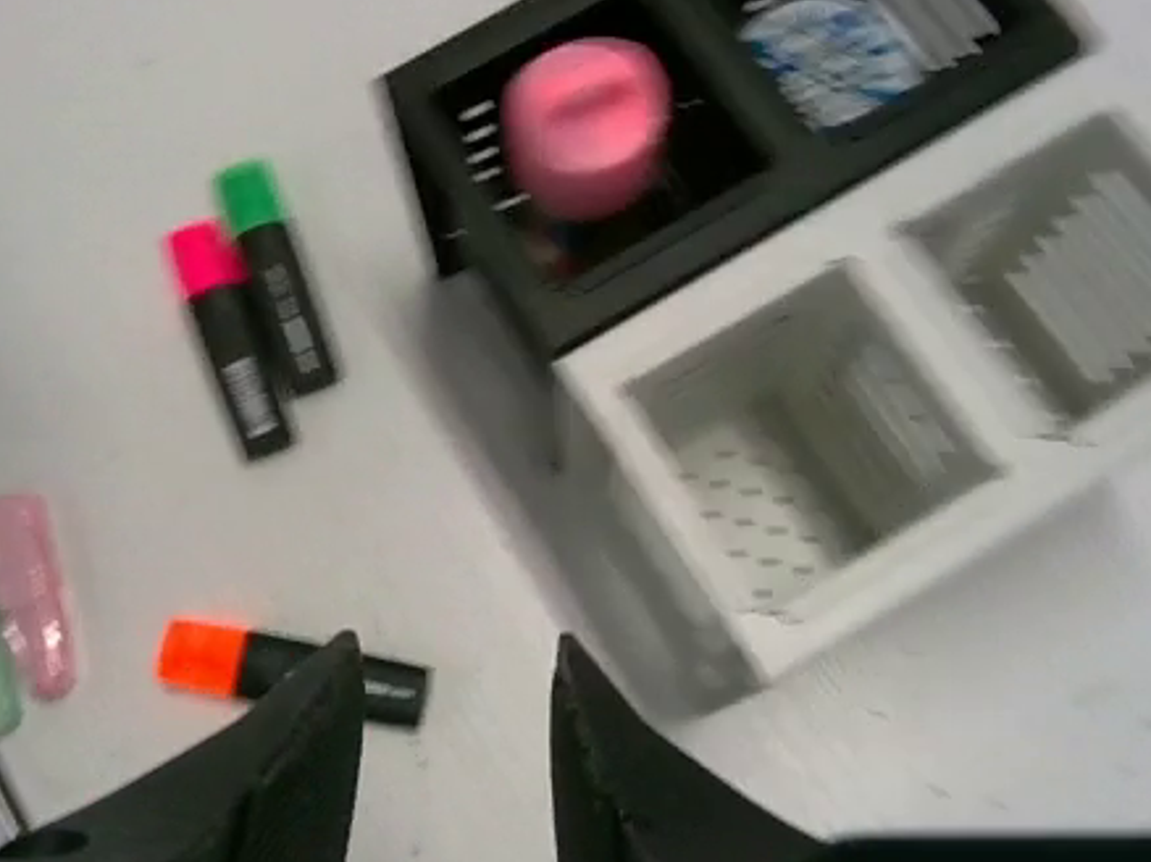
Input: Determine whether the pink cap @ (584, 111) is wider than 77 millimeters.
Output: no
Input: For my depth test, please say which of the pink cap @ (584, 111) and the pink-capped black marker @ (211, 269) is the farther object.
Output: pink-capped black marker
